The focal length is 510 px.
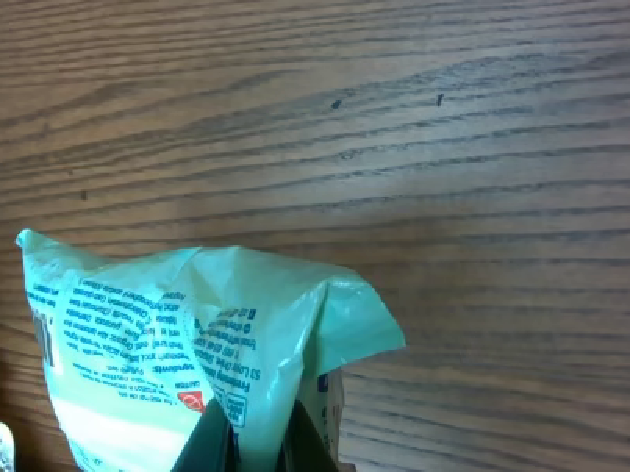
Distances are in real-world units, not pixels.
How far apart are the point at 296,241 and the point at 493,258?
77 mm

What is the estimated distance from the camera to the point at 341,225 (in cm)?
21.1

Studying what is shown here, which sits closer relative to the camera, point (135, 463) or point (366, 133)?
point (135, 463)

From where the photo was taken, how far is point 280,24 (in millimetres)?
211

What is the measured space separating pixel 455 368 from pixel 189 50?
0.17 m

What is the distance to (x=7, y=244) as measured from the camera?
0.809 ft

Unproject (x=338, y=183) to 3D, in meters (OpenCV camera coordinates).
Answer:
(0.009, -0.021, 0.210)

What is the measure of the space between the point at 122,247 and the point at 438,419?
157mm

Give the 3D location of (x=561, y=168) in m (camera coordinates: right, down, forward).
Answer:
(0.088, -0.024, 0.193)

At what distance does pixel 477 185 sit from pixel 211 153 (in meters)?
0.11

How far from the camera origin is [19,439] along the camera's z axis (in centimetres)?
25.3

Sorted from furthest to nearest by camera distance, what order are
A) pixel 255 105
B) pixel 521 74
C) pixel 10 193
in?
pixel 10 193
pixel 255 105
pixel 521 74

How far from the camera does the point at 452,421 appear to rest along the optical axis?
0.21m

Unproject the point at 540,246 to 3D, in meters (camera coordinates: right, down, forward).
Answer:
(0.082, 0.004, 0.196)

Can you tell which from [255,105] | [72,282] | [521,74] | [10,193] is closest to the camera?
[72,282]

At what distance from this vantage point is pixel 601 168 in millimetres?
191

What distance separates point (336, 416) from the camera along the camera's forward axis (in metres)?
0.11

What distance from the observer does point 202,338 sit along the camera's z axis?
0.280 ft

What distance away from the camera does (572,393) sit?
19.7 cm

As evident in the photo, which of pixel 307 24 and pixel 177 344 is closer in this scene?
pixel 177 344

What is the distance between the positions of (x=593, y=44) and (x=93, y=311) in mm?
187

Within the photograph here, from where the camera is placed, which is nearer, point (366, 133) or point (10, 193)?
point (366, 133)

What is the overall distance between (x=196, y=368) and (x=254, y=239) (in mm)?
131
